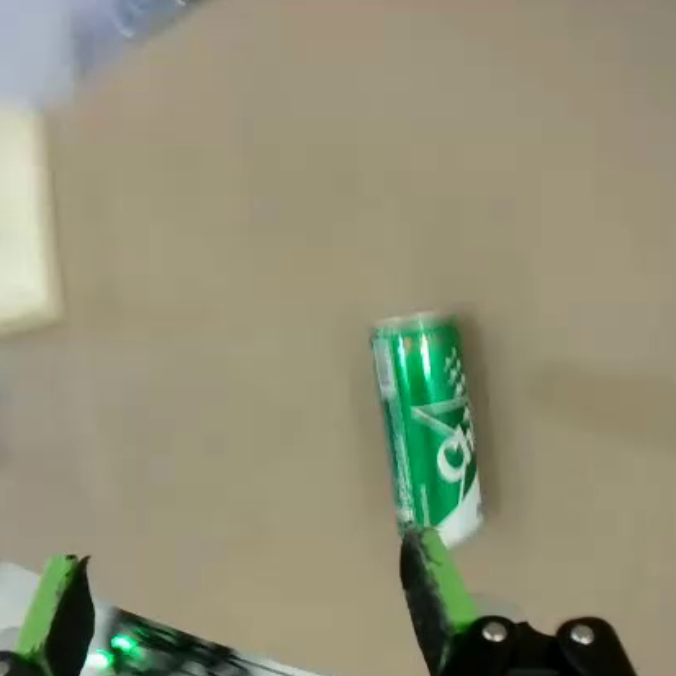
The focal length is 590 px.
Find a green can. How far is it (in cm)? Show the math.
Location: (419, 359)
Opposite edges: (388, 436), (471, 424)
Span in pixels = sqrt((471 - 388)^2 + (436 - 424)^2) = 84 px
True span: about 4.8 cm
Depth = focal length * true span / span in pixels = 590 * 4.8 / 84 = 33.7 cm
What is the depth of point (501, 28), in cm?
28.3
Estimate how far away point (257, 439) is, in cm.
45.4
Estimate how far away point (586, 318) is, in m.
0.289
